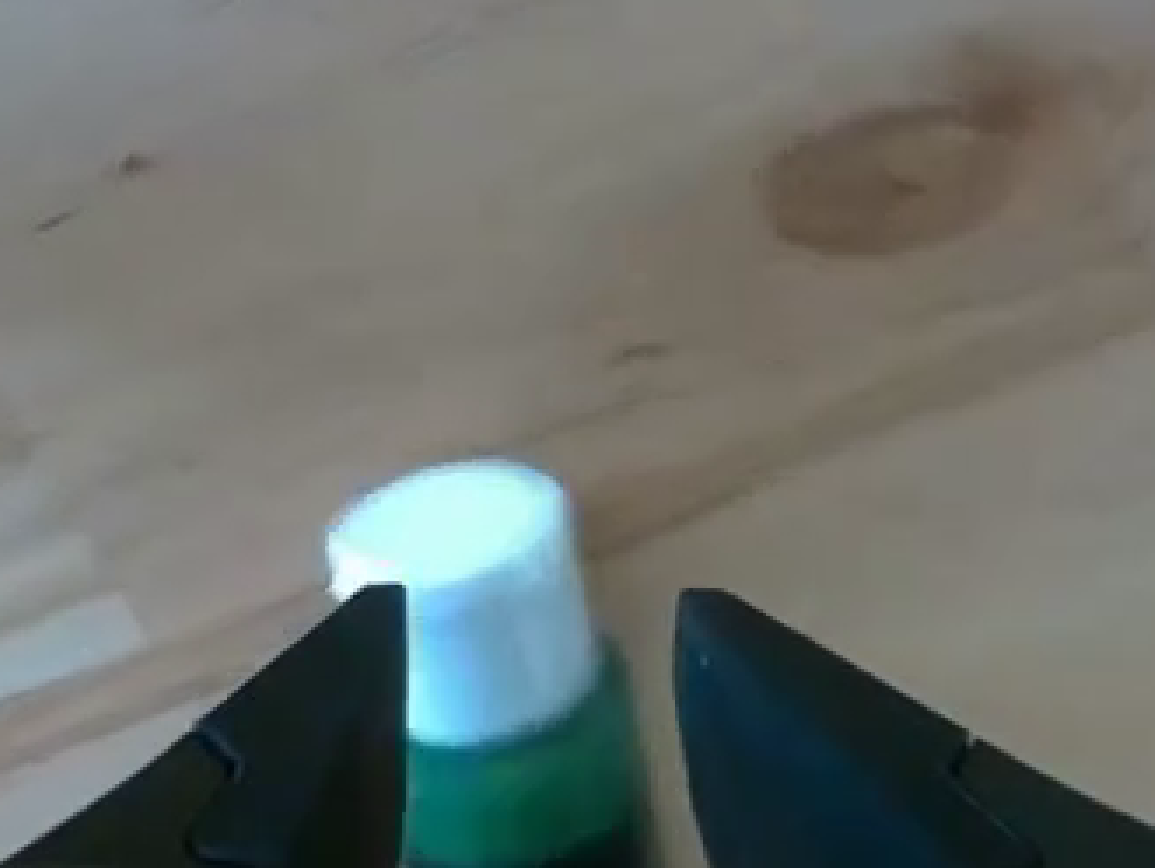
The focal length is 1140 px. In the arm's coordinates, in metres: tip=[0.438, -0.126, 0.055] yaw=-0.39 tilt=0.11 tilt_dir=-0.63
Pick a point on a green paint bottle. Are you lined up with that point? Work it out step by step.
Green paint bottle: at (512, 803)
Going straight down, the gripper lands at: (508, 568)
Offset right in the image ≈ 0.000 m
Offset up in the image ≈ -0.027 m
Image right, in the arm's axes = (cos(yaw), sin(yaw)) = (cos(-0.39), sin(-0.39)) = (0.925, -0.380)
Image up, in the arm's axes = (-sin(yaw), cos(yaw)) = (0.380, 0.925)
Move = offset right × image right + offset up × image up = 0.000 × (0.925, -0.380) + (-0.027) × (0.380, 0.925) = (-0.010, -0.025) m
Target = tip + move = (0.438, -0.126) + (-0.010, -0.025) = (0.428, -0.151) m
Distance to move = √((-0.010)² + (-0.025)²) = 0.027 m
Lined up (within 0.02 m)? 0.027 ≥ 0.02, so no
